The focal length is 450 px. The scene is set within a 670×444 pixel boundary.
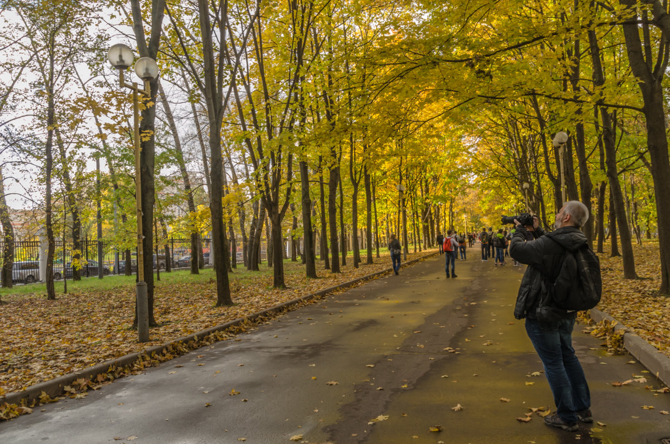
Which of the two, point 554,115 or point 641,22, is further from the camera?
point 554,115

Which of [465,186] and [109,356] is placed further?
[465,186]

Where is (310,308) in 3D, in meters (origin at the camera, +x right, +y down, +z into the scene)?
(-0.64, 2.25, 11.91)

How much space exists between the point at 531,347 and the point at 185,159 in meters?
25.0

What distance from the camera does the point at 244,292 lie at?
603 inches

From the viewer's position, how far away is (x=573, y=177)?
17.0 m

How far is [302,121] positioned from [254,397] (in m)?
14.2

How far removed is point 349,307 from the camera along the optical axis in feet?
37.9

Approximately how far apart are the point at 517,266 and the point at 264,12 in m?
16.6

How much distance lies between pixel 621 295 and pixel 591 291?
8039mm

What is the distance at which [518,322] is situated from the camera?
27.9 feet

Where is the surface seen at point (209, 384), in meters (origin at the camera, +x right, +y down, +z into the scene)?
(-1.55, 2.00, 5.61)

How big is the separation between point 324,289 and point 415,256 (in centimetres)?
2168

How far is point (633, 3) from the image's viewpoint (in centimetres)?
990

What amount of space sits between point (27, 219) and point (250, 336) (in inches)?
544

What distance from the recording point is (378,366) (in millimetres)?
5980

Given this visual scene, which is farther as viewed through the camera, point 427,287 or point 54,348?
point 427,287

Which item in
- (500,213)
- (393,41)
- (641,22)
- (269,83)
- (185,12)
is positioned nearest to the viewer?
(641,22)

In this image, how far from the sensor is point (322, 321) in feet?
32.0

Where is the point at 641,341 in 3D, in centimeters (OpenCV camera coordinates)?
(405, 158, 601)

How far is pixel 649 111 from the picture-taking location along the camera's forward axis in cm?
947

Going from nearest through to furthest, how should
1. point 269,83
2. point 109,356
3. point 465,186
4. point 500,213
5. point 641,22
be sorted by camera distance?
point 109,356
point 641,22
point 269,83
point 465,186
point 500,213

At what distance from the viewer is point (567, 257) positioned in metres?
3.63
